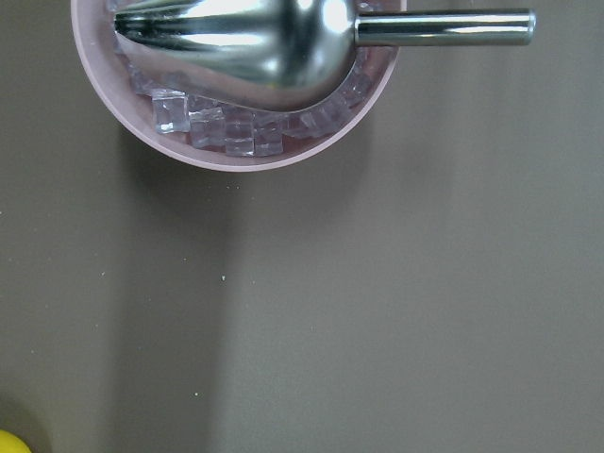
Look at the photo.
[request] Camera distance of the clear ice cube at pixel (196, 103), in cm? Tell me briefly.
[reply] I'd say 29.0 cm.
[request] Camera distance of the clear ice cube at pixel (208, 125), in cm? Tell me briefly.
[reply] Roughly 30.1 cm from the viewpoint.
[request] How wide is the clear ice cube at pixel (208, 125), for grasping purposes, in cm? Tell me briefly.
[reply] 2.3 cm or so.
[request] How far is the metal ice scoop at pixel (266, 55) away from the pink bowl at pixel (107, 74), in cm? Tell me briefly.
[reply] Looks like 10.5 cm.
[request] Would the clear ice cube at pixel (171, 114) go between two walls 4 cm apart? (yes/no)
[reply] Yes.
